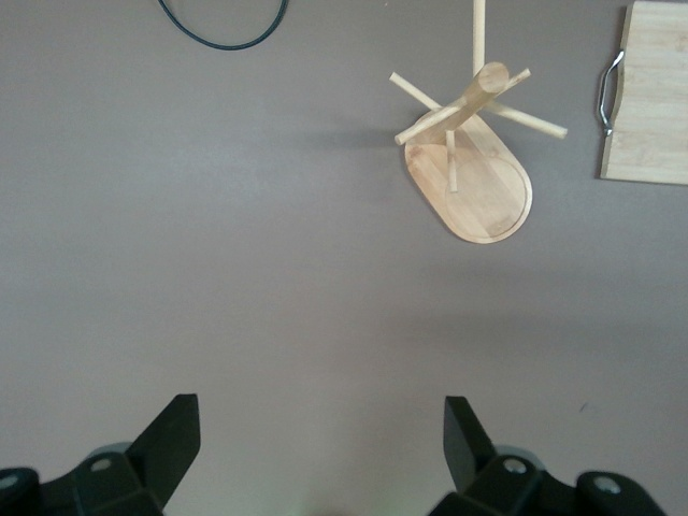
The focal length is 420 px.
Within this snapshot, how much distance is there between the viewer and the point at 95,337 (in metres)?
0.687

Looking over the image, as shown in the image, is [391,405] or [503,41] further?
[391,405]

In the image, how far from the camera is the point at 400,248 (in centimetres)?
64.4

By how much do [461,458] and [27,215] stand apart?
30.71 inches

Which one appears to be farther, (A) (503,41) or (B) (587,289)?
(B) (587,289)

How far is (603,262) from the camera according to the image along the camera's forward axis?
0.632m

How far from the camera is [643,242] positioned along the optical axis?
62.5cm

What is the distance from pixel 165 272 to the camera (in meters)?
0.667

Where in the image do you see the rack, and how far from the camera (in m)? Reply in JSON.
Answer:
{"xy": [473, 161], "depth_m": 0.612}

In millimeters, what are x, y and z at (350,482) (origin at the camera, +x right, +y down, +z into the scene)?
(6, 371, 701)

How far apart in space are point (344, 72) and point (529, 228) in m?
0.363

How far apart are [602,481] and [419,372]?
0.589 meters

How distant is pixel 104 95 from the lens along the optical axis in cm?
63.4

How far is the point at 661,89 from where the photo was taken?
581mm

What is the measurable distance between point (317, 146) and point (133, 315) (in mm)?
405

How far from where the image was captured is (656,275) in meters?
0.631

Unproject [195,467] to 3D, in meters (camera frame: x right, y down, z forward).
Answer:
(-0.262, 0.351, 0.711)
